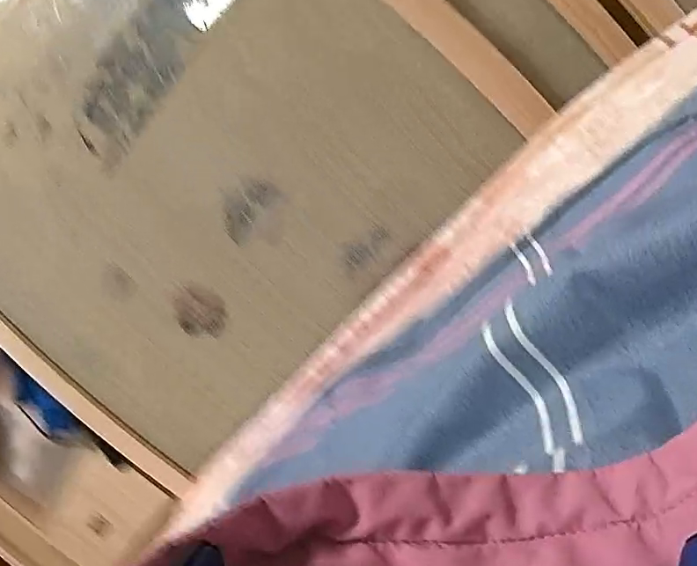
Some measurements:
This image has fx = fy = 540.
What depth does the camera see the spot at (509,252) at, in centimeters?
35.3 cm
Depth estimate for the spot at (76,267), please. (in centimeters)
74.7 cm
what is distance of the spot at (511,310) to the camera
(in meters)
0.242 m
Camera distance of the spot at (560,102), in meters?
0.614 m
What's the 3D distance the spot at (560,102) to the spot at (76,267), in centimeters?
70.2 cm
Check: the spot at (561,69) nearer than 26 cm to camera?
no
